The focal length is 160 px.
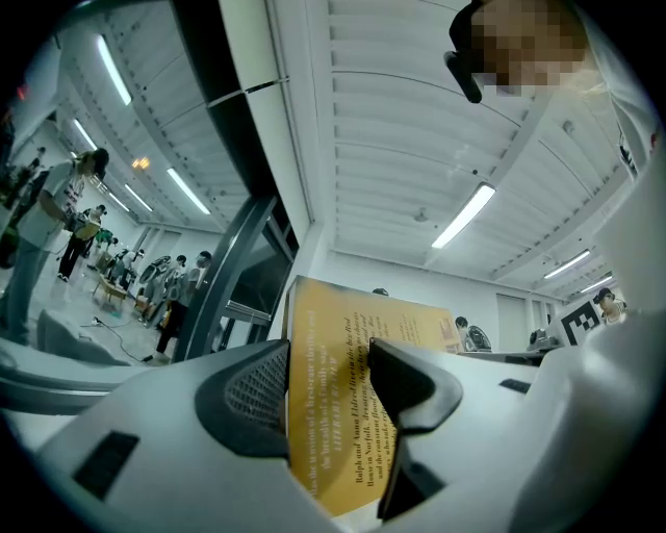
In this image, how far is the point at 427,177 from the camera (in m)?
1.575

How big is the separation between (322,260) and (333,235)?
1.900ft

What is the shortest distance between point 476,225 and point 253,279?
10.144 feet

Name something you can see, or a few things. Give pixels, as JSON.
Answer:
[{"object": "yellow book", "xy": [333, 417]}]

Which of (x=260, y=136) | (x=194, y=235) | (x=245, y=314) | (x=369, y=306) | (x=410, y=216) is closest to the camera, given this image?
(x=369, y=306)

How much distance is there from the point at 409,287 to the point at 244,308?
294.6cm

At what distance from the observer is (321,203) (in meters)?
2.010

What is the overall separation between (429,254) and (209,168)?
4.399 m

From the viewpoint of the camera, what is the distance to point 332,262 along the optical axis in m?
3.234

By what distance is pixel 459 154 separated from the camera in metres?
1.187

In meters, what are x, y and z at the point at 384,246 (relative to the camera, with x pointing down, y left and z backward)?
(-0.341, -1.081, -3.077)

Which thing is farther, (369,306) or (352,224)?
(352,224)

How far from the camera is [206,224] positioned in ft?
12.626

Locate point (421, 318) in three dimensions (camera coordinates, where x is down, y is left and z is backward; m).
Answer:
(0.053, -0.087, -0.134)

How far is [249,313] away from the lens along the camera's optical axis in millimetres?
1301

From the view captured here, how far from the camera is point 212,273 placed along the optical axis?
0.967 meters

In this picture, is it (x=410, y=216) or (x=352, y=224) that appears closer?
(x=410, y=216)

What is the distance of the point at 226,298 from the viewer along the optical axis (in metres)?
0.942
